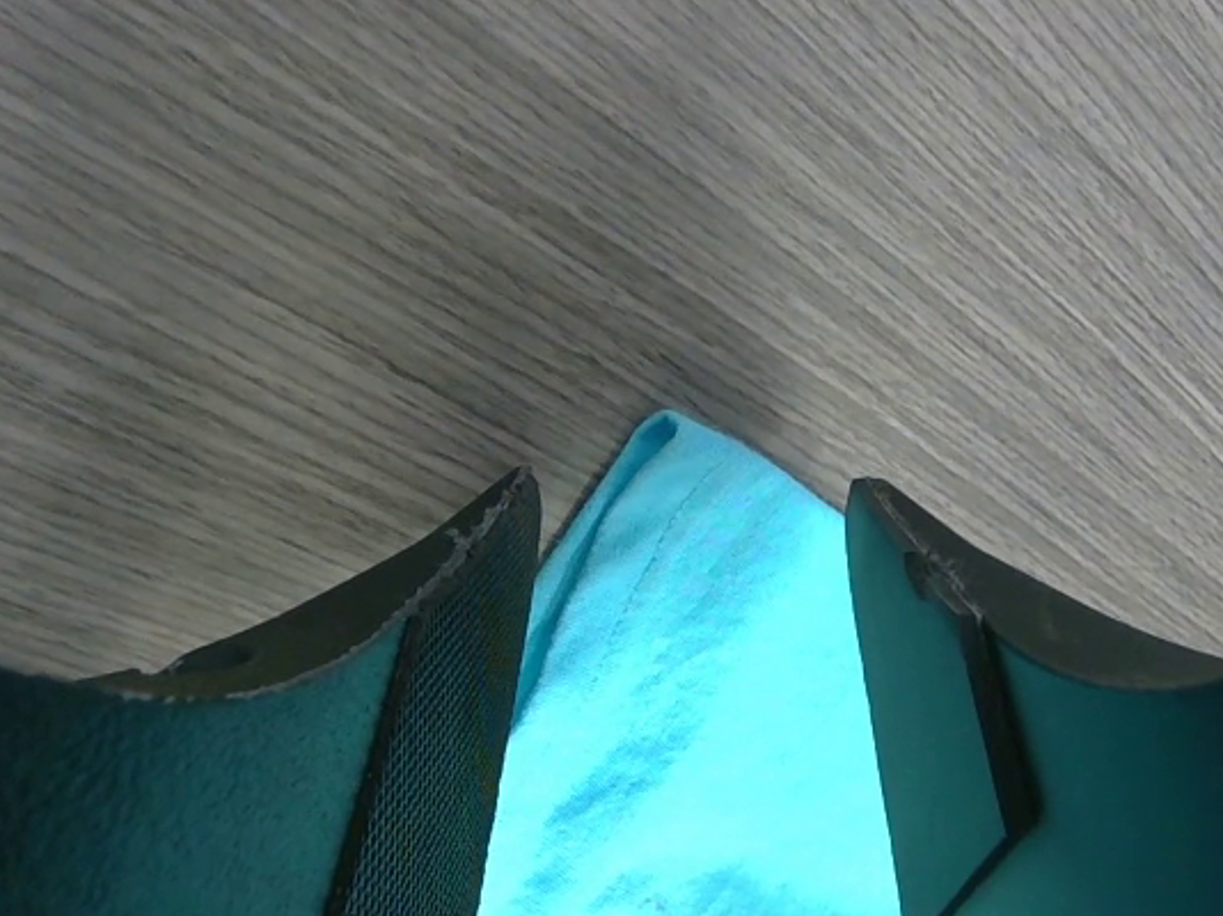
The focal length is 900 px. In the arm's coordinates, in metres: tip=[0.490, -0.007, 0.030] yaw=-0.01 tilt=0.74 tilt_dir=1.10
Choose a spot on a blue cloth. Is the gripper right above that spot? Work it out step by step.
Blue cloth: at (695, 779)
Where the gripper would land: (673, 472)
Offset right in the picture ≈ 0.006 m
Offset up in the picture ≈ -0.067 m
Picture right, in the arm's axes = (cos(yaw), sin(yaw)) = (cos(-0.01), sin(-0.01)) = (1.000, -0.010)
Picture up, in the arm's axes = (-sin(yaw), cos(yaw)) = (0.010, 1.000)
Move = offset right · picture right + offset up · picture up = 0.006 · (1.000, -0.010) + (-0.067) · (0.010, 1.000) = (0.005, -0.067) m
Goal = tip + move = (0.490, -0.007) + (0.005, -0.067) = (0.495, -0.074) m
Distance to move = √(0.005² + (-0.067)²) = 0.067 m
Lined up (within 0.02 m)? 0.067 ≥ 0.02, so no
